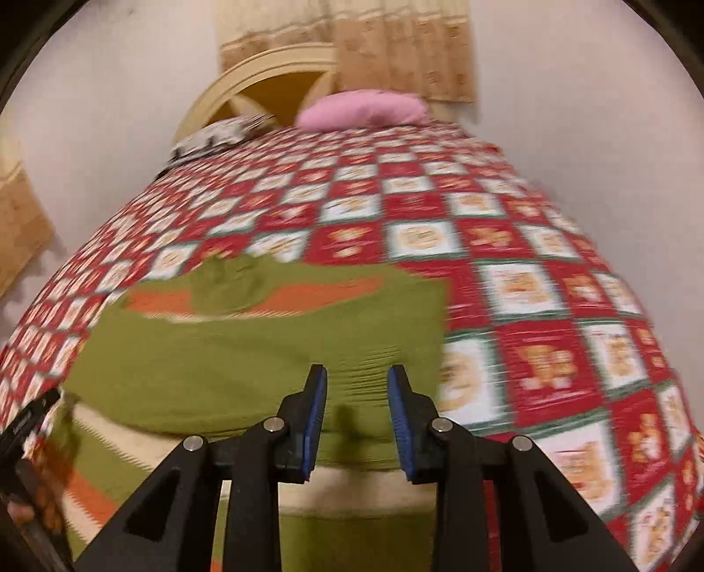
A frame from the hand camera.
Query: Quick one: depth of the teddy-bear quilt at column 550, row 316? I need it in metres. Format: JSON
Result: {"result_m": 0.208}
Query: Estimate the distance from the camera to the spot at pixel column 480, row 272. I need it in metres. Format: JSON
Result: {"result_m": 0.261}
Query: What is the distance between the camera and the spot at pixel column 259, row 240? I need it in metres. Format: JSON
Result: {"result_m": 0.358}
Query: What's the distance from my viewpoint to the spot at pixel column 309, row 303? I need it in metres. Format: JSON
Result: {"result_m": 0.251}
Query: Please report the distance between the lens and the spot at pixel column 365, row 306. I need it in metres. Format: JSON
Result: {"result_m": 0.223}
